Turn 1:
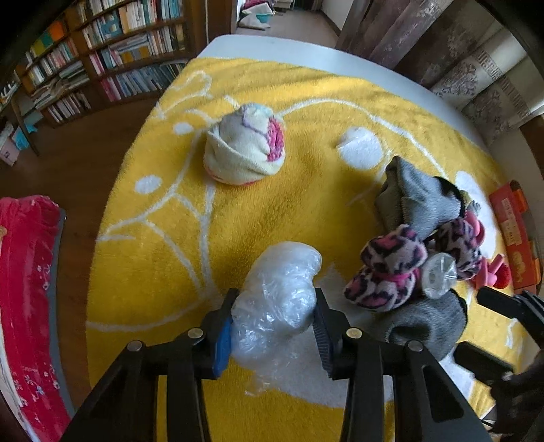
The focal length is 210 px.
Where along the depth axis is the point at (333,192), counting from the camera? About 17.8 cm
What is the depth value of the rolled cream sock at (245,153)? About 13.5 cm
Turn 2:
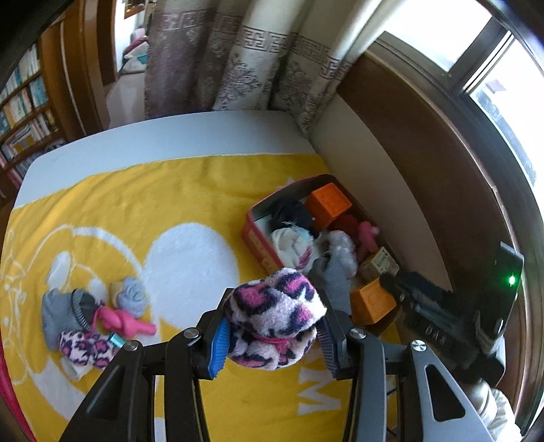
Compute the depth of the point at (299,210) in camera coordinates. About 30.1 cm
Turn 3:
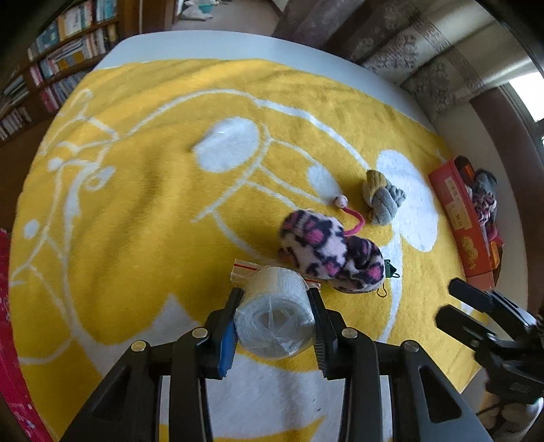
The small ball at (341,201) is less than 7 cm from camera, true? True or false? False
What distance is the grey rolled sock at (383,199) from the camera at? About 17.7 cm
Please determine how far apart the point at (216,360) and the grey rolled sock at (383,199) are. About 18.5 cm
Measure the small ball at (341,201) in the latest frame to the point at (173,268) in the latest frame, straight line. About 15.1 cm
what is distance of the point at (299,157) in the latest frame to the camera About 19.5 cm
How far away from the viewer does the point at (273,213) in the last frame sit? About 17.0 cm
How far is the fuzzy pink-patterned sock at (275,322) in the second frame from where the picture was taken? About 7.8 cm
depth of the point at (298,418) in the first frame About 11.8 cm
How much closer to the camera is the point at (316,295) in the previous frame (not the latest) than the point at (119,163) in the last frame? 4.7 cm
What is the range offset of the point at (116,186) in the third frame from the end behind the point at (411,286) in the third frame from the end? About 3.1 cm
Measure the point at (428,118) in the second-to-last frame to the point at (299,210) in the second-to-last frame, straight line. About 23.9 cm
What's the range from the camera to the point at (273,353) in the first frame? About 9.5 cm
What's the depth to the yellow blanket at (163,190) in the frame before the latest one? About 30.7 cm
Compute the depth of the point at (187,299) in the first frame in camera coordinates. About 13.6 cm
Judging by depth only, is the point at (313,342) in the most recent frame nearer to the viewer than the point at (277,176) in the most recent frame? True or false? True
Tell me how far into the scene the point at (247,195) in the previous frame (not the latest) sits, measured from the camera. About 34.2 cm
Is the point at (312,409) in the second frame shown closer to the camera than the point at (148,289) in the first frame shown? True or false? False
